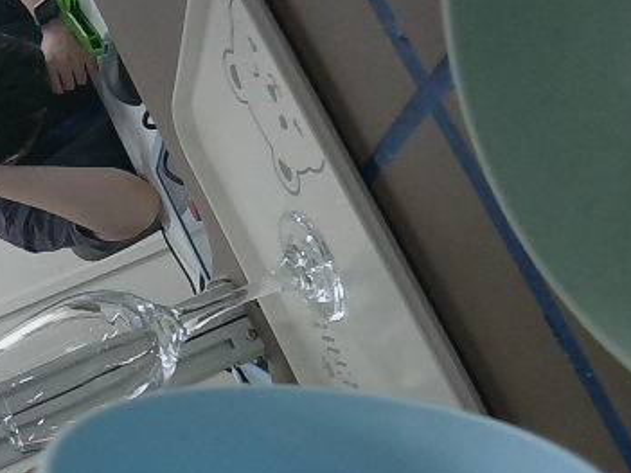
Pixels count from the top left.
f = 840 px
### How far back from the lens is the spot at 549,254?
0.196 meters.

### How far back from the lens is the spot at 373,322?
0.447 meters.

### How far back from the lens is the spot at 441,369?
0.373 meters.

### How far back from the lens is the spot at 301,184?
0.464 meters.

